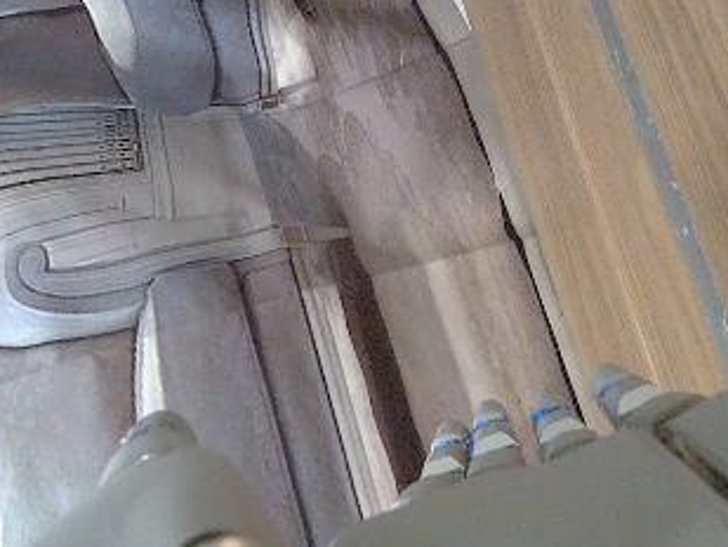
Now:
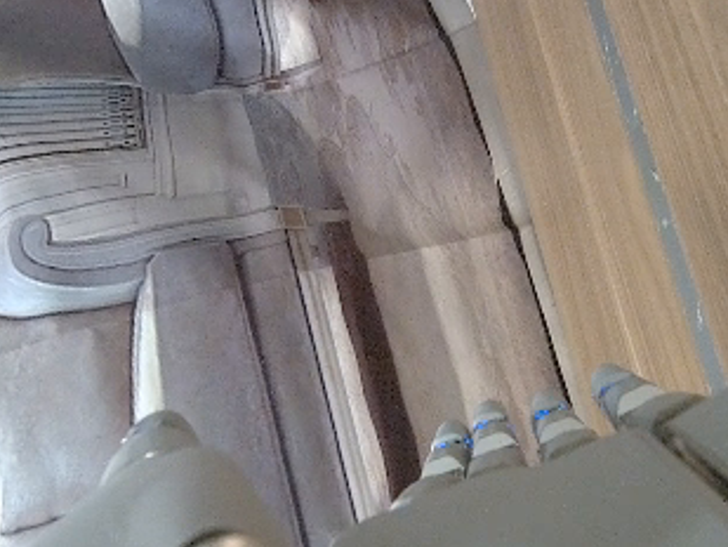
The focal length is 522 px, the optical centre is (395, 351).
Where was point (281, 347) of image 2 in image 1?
[287, 368]
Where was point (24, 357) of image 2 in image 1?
[23, 387]
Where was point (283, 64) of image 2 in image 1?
[280, 83]
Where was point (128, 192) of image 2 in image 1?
[126, 215]
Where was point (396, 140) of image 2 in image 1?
[396, 155]
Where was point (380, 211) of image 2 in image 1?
[382, 226]
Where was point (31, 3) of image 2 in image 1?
[23, 29]
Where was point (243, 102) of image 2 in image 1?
[241, 121]
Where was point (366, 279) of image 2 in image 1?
[370, 296]
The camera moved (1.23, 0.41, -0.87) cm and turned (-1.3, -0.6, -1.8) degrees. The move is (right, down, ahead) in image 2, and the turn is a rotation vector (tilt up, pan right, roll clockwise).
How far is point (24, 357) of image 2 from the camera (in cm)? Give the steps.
Same point in image 1: (23, 387)
Lens distortion: small
Without the rotation = (23, 387) rotated by (1.3, 0.6, 1.8) degrees = (31, 363)
Disparity in x = 31 − 24 = 7 px, too small to triangulate
Estimated depth ≈ 46.7 cm
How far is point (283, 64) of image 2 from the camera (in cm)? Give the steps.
Same point in image 1: (280, 83)
Lens distortion: small, but non-square pixels can throw off triangulation
Estimated depth ≈ 60.4 cm
